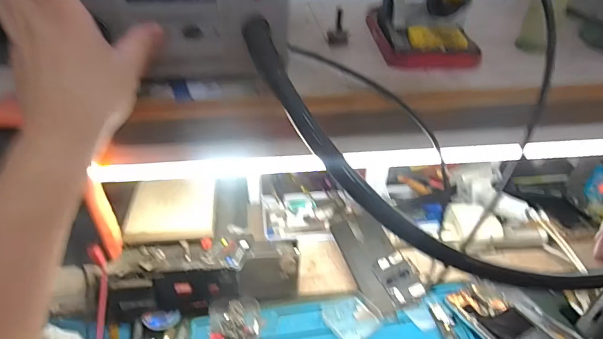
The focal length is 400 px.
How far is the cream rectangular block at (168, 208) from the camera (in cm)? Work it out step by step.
Edge pixels: (123, 220), (215, 213)
Actual size ≈ 12.1 cm
Size in the image = √((215 − 123)² + (220 − 213)²) = 92 px
Distance from the camera = focal length × actual size ÷ size in the image = 400 × 12.1 ÷ 92 = 52.6 cm
